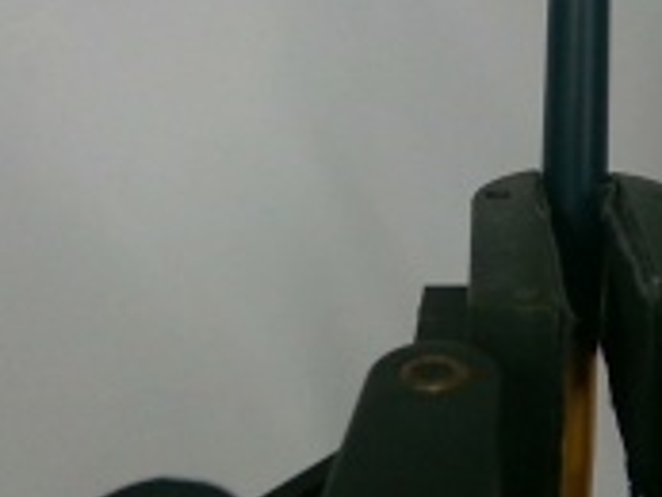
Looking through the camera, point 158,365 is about 0.18 m away.
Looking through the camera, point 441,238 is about 0.17 m away.
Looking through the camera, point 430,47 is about 0.17 m away.
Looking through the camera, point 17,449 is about 0.18 m away.
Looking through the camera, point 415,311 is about 0.17 m away.
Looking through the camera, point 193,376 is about 0.17 m away.
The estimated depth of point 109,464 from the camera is 0.18 m.
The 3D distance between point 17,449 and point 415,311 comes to 0.08 m.
